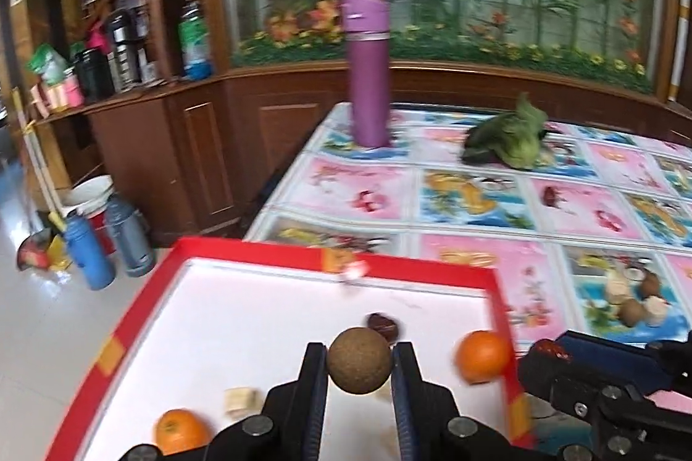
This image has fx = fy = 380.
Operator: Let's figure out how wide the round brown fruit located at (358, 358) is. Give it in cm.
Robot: 2.0 cm
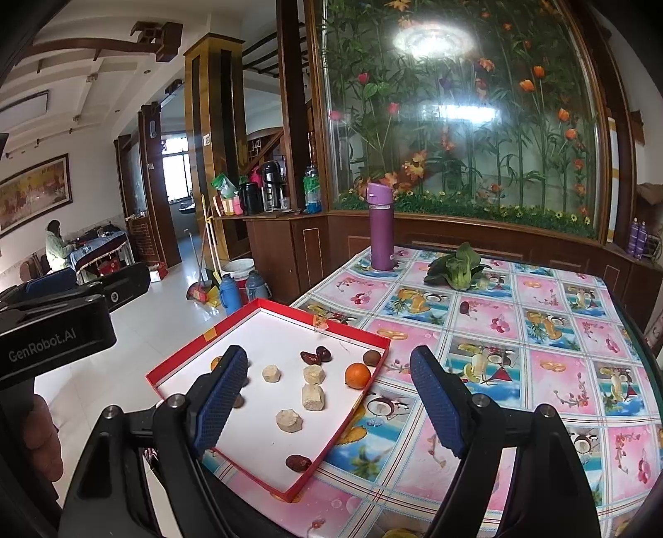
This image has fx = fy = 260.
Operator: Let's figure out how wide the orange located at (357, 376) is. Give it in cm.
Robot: 3.2 cm
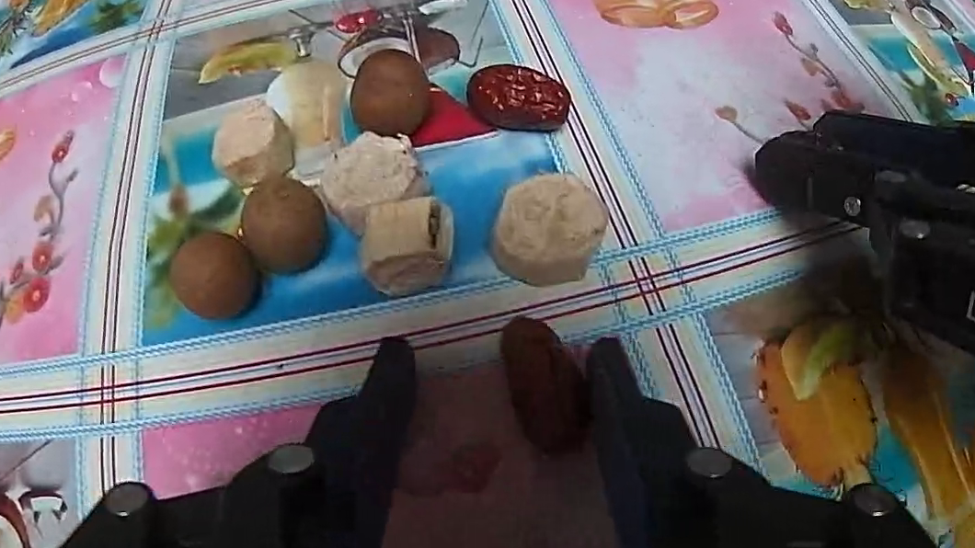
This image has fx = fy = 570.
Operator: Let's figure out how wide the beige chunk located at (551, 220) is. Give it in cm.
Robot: 2.5 cm
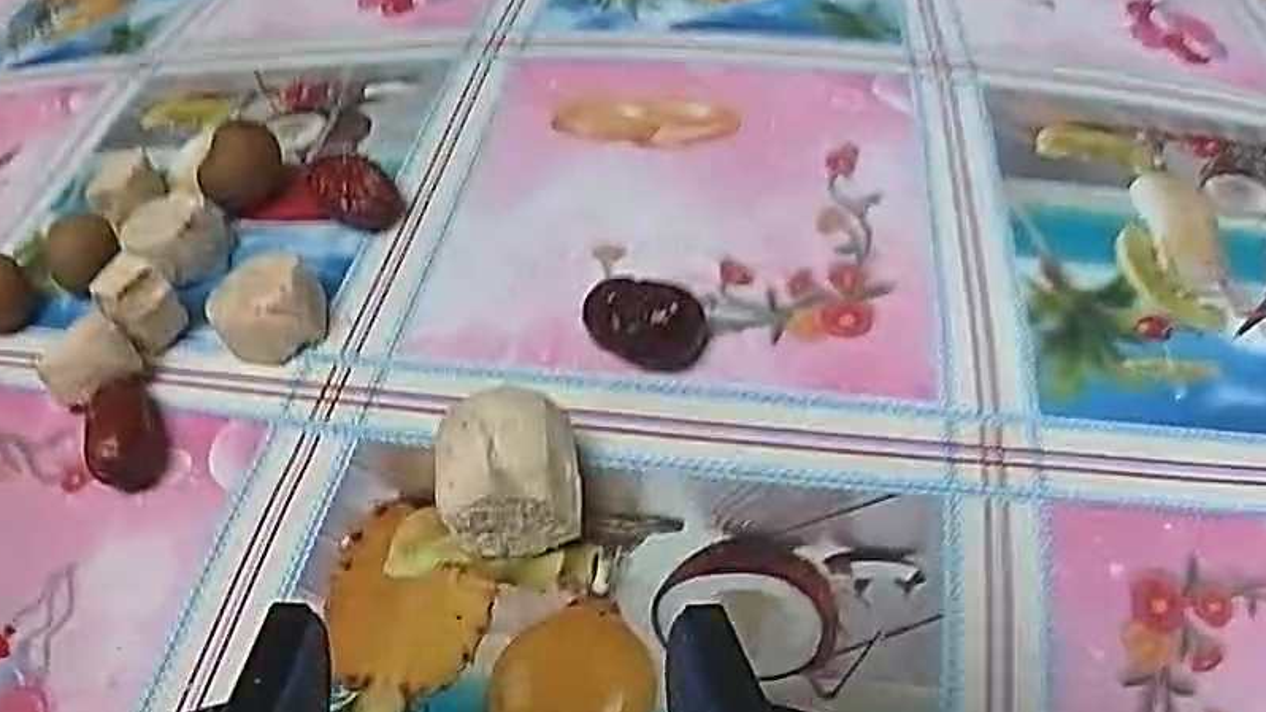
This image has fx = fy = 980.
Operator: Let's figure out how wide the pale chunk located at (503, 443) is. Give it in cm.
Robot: 2.6 cm
